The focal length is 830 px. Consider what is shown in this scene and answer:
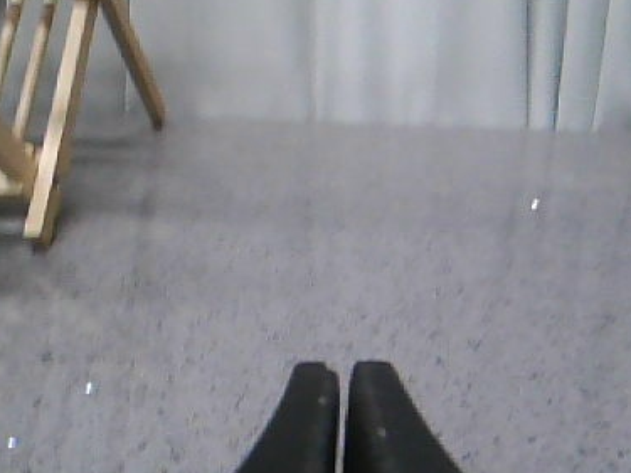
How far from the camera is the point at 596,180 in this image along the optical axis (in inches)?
24.28

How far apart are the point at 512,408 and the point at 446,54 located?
1.514 ft

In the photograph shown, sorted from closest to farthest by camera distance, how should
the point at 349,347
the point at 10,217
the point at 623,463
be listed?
the point at 623,463 → the point at 349,347 → the point at 10,217

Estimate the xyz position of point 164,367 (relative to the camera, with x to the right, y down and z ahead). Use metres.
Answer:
(-0.067, 0.058, 0.377)

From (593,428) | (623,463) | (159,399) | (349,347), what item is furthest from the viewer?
(349,347)

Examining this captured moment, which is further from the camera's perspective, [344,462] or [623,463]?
[623,463]

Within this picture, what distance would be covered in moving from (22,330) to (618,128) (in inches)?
21.71

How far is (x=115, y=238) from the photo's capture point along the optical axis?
0.519m

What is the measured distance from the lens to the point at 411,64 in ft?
2.470

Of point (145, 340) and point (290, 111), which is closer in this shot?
point (145, 340)

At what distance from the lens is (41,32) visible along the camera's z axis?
22.42 inches

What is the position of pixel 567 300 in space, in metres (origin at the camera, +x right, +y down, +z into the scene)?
(0.132, 0.033, 0.433)

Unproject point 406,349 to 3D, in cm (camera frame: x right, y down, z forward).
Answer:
(4.2, 5.2, 38.9)

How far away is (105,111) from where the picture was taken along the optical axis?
31.26 inches

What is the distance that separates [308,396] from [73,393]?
0.282m

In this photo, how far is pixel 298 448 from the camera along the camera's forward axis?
0.293ft

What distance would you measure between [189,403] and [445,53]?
0.483 metres

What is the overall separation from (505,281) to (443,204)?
12.4 cm

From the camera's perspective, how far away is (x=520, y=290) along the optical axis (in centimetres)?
44.4

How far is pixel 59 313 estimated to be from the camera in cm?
42.6

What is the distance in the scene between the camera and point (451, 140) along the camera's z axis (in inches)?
28.23

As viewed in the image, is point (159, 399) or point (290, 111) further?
point (290, 111)

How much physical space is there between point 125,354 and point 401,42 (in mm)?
459
